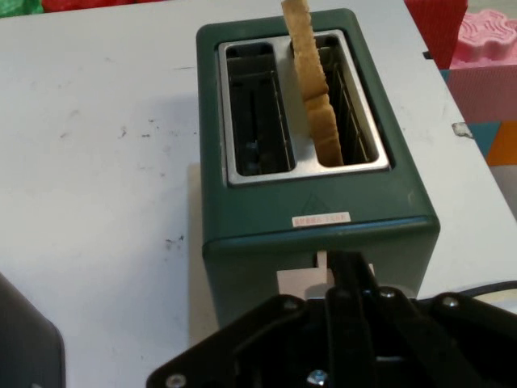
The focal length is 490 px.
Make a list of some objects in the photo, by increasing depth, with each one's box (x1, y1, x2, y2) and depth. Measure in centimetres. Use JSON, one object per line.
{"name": "green toaster", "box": [196, 9, 439, 326], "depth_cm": 26.6}
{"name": "bread slice", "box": [282, 0, 343, 167], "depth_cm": 27.8}
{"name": "dark gray container", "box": [0, 274, 65, 388], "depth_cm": 33.9}
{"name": "red fabric object", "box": [405, 0, 468, 70], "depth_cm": 88.2}
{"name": "pink silicone mold", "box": [450, 10, 517, 69], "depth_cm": 96.2}

